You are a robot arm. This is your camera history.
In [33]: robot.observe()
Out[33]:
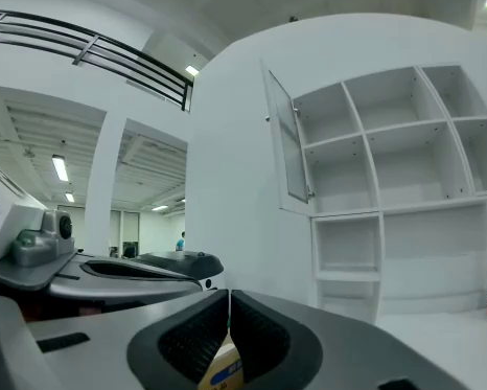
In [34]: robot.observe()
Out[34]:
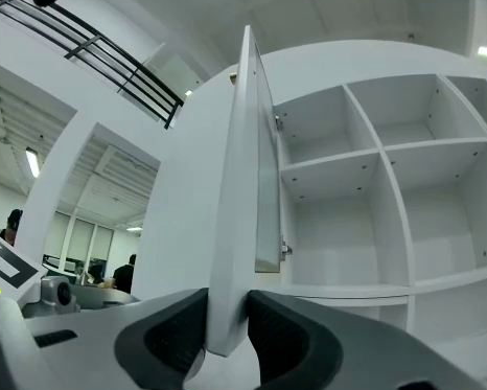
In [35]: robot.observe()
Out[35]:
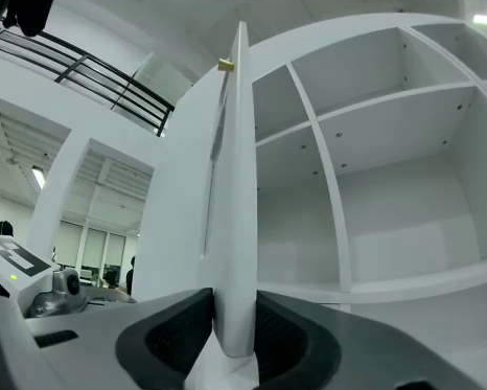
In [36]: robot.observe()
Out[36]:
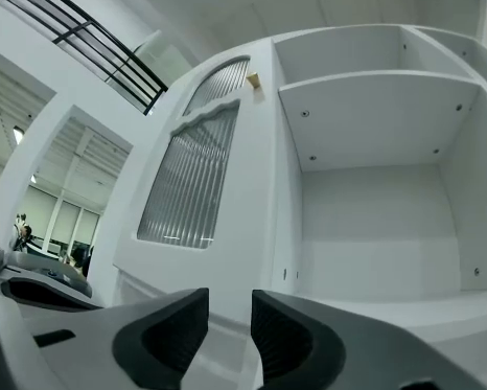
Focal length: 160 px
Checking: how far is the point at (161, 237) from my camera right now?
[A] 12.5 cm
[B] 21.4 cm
[B] 21.4 cm

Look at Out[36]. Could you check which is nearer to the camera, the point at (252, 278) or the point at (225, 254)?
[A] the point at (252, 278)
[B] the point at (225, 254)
[A] the point at (252, 278)

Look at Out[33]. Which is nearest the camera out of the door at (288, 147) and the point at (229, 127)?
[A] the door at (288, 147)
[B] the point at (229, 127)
[A] the door at (288, 147)

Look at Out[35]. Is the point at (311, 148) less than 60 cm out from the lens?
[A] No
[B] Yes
[B] Yes

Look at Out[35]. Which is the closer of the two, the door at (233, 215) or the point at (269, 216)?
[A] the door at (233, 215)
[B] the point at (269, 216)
[A] the door at (233, 215)

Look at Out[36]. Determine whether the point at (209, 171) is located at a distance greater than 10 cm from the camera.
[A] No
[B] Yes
[B] Yes

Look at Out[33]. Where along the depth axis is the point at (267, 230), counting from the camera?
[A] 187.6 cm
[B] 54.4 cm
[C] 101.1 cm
[C] 101.1 cm

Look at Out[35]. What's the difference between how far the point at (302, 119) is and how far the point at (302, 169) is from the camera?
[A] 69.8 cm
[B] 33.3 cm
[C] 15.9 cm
[C] 15.9 cm

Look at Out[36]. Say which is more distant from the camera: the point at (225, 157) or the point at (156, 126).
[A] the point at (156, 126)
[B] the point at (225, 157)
[A] the point at (156, 126)

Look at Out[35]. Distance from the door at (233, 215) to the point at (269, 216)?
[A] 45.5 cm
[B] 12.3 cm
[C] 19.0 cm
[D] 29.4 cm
[A] 45.5 cm

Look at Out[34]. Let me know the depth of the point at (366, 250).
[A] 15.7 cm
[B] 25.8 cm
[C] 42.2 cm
[C] 42.2 cm

